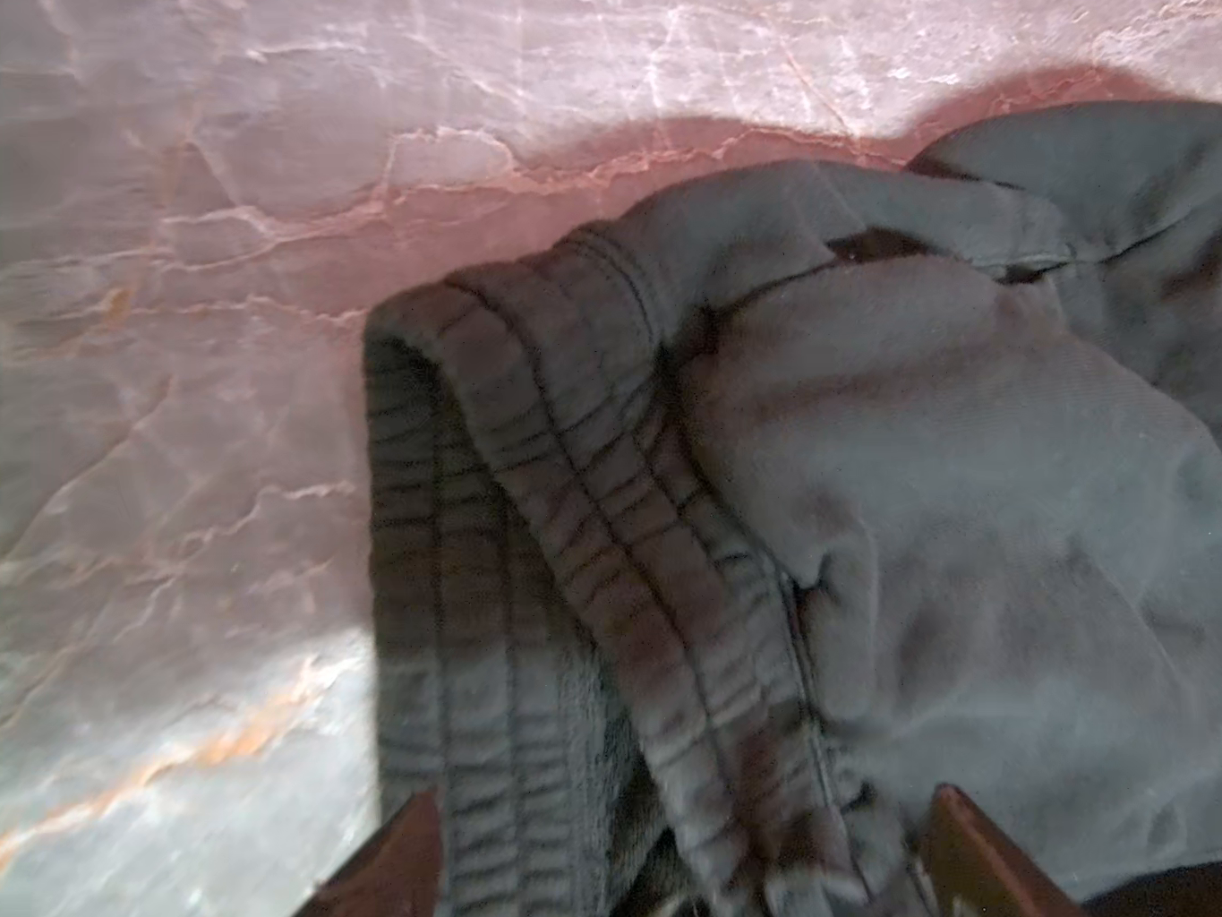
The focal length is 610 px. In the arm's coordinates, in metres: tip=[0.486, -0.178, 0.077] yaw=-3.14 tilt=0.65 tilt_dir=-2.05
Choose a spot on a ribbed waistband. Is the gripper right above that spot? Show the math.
Ribbed waistband: pixel (621, 551)
Where the gripper would land: (606, 736)
Error right in the picture ≈ 0.000 m
Error up in the picture ≈ 0.040 m
Picture right, in the arm's axes = (cos(yaw), sin(yaw)) = (cos(-3.14), sin(-3.14)) = (-1.000, -0.002)
Picture up, in the arm's axes = (-sin(yaw), cos(yaw)) = (0.002, -1.000)
Move = error right * picture right + error up * picture up = 0.000 * (-1.000, -0.002) + 0.040 * (0.002, -1.000) = (0.000, -0.040) m
New position = tip + move = (0.486, -0.178) + (0.000, -0.040) = (0.486, -0.218) m
Length of the move = sqrt(0.000^2 + (-0.040)^2) = 0.040 m
Lined up (within 0.02 m)? 0.040 >= 0.02, so no
